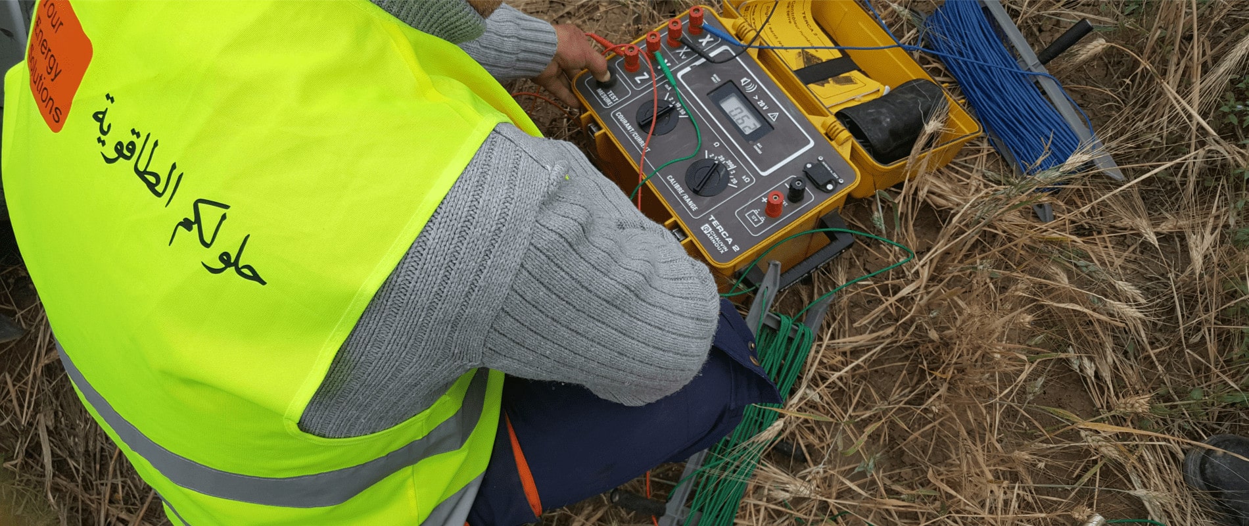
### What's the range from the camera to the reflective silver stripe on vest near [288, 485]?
Relative to the camera, the reflective silver stripe on vest near [288, 485] sits at a depth of 74.1 centimeters.

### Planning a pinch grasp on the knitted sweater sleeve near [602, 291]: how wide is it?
The real width of the knitted sweater sleeve near [602, 291] is roughly 19.2 centimeters.

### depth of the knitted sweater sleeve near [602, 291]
Looking through the camera, the knitted sweater sleeve near [602, 291] is about 71.4 centimeters away.

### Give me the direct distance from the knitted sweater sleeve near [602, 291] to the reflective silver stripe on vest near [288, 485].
The distance from the knitted sweater sleeve near [602, 291] to the reflective silver stripe on vest near [288, 485] is 31.2 centimeters.

